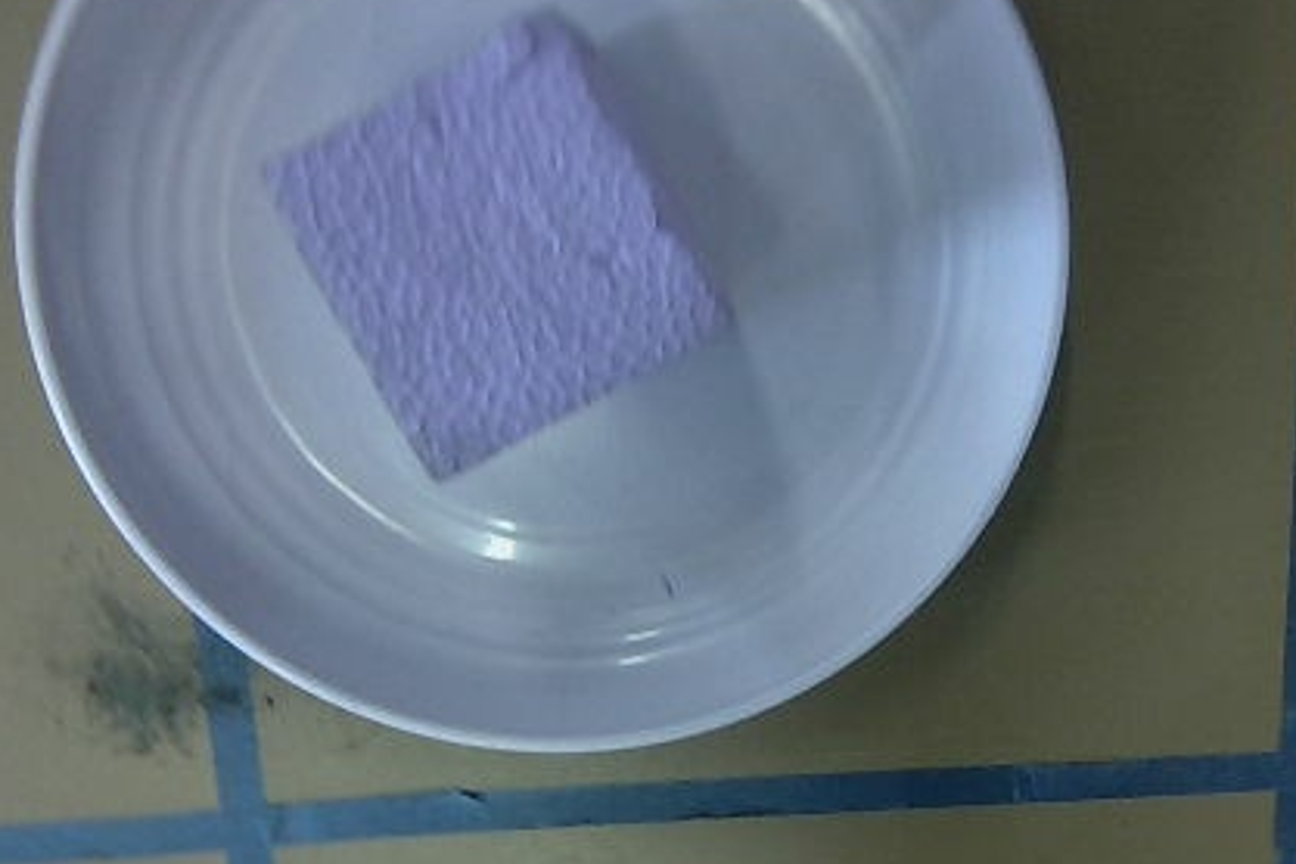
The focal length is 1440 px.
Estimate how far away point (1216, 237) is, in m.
0.30
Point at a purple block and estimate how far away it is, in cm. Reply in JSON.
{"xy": [498, 284], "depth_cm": 23.1}
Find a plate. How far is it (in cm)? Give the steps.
Pixel: (924, 467)
Opposite edges: (17, 254), (1067, 254)
Span in pixels = 1067 - 17 = 1050 px
Actual span ~ 19.8 cm
Depth = focal length * actual span / span in pixels = 1440 * 19.8 / 1050 = 27.2 cm
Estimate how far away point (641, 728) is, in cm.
29.3
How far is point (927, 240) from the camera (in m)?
0.29
